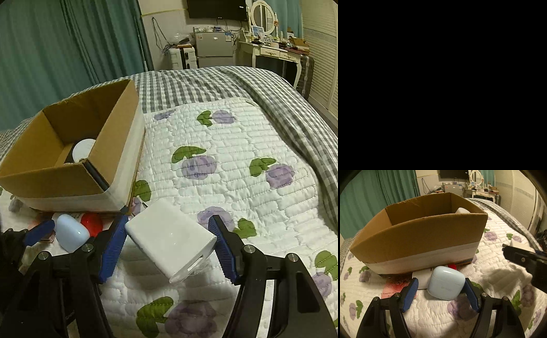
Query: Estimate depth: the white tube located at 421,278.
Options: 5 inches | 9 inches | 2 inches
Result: 5 inches
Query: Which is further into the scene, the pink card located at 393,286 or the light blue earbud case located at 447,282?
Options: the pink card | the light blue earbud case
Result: the pink card
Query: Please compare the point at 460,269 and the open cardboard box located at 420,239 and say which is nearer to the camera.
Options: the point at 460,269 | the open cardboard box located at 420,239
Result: the open cardboard box located at 420,239
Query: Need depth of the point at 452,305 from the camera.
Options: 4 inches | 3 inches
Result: 4 inches
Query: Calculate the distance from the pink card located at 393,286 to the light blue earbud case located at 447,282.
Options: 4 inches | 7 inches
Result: 4 inches
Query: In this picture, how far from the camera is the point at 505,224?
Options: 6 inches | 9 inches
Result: 9 inches
